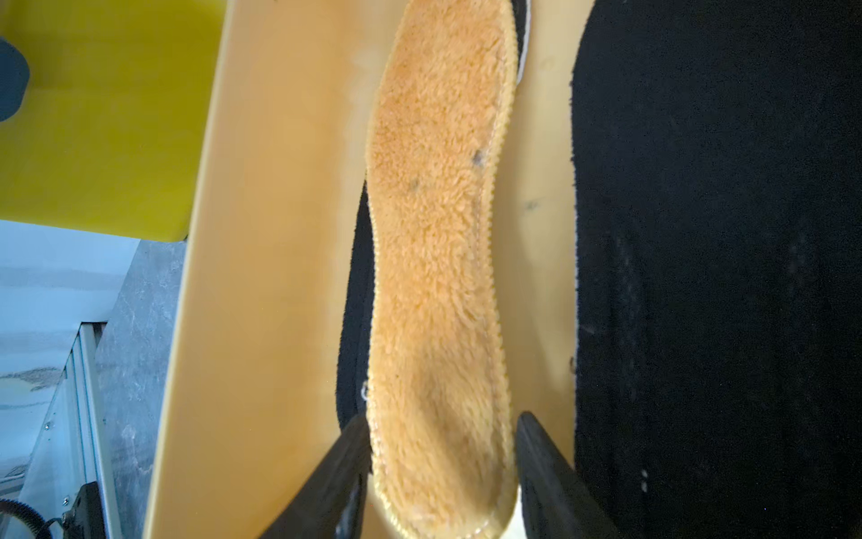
- How far are the pincers' tips from the fluffy orange-yellow insole at (438, 384), in millimetres?
- 14 millimetres
